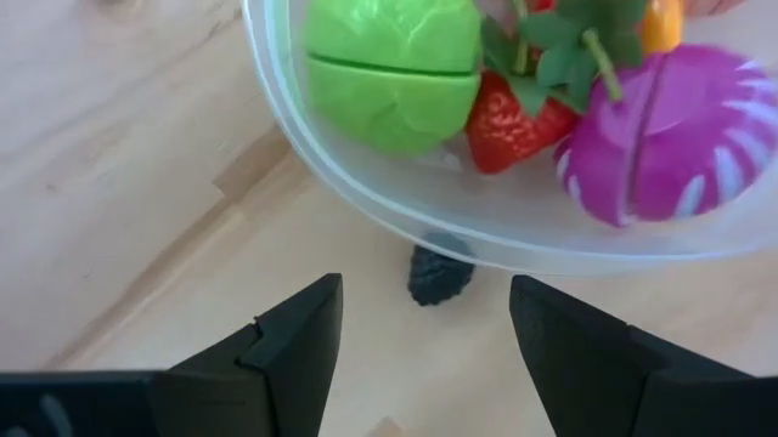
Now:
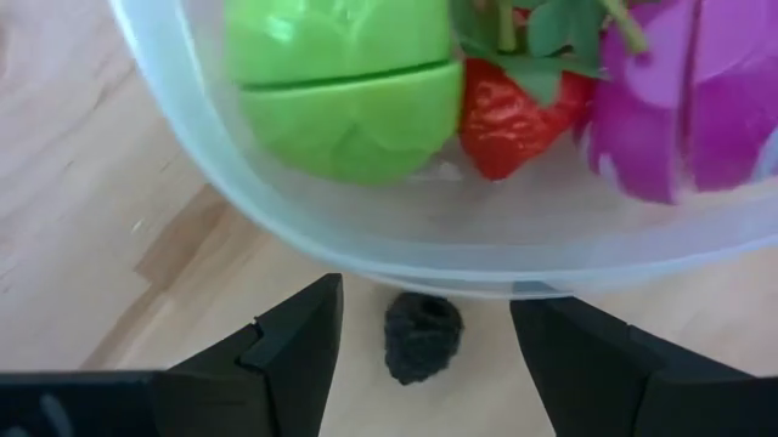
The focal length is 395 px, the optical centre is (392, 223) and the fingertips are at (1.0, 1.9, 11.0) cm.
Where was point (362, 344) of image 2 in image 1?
[392, 270]
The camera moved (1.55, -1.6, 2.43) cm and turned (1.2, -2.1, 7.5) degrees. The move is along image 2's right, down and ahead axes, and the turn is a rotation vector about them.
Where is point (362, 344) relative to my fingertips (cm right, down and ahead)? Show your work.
Match in image 1: (392, 270)
Lens distortion: small
Without the rotation = (392, 270) rotated by (-1.2, 2.1, -7.5) degrees = (413, 277)
Disparity in y = 277 − 344 = -67 px
Pixels from centre = 277 − 223 = 54 px
Depth = (focal length × move down − pixels from centre × move ahead) ÷ disparity = (395 × (-1.6) − 54 × 2.43) ÷ (-67) = (-632 − 131.22) ÷ (-67) = -763.22 ÷ (-67) = 11.4 cm
Right of the camera = (x − centre x) × depth ÷ focal length = (362 − 392) × 11.4 ÷ 395 = -0.9 cm
Down from the camera = (y − centre y) × depth ÷ focal length = (344 − 223) × 11.4 ÷ 395 = 3.5 cm
From the fingertips = (right, down, depth) − fingertips = (-0.9, 3.5, 11.4) − (1.0, 1.9, 11.0) = (-1.9, 1.6, 0.4) cm
If I closed now, would that point be between the fingertips? maybe
